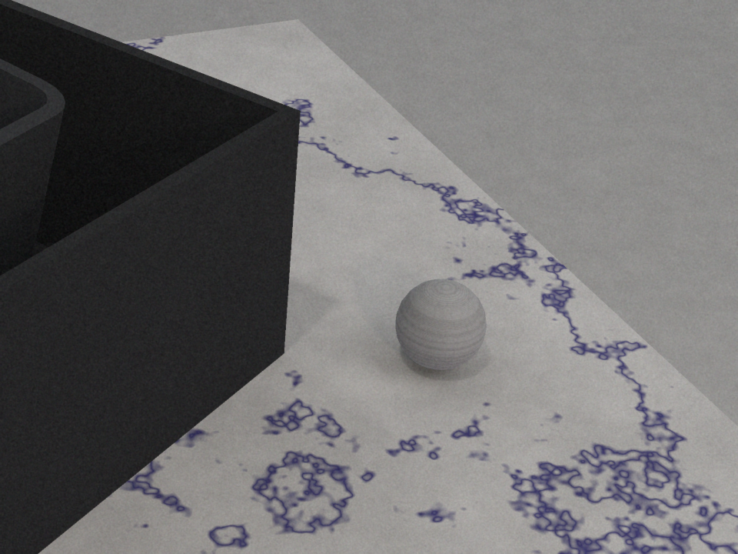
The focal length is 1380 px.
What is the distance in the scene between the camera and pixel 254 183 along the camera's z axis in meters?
0.535

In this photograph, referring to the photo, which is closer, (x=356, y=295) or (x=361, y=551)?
(x=361, y=551)

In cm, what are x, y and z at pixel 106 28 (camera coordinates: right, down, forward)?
(-52.0, -49.3, 274.4)

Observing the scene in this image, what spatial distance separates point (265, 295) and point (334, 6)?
2.426 meters

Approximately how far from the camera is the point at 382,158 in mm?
766

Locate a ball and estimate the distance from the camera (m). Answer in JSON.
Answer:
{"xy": [440, 324], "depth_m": 0.586}

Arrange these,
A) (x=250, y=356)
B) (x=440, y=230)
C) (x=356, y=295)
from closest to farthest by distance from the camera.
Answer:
1. (x=250, y=356)
2. (x=356, y=295)
3. (x=440, y=230)

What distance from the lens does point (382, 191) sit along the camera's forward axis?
2.416 ft

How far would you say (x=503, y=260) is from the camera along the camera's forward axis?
0.690 m

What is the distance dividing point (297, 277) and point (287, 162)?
120 millimetres

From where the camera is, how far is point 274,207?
55.5 cm

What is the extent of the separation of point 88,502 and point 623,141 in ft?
6.962

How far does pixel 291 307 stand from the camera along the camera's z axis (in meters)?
0.641

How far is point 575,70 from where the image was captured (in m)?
2.773

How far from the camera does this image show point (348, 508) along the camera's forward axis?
0.534m

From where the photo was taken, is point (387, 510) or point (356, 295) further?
point (356, 295)

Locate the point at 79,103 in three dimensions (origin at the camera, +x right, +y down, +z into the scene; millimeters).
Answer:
(-126, -76, 603)

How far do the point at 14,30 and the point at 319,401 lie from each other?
0.210 meters
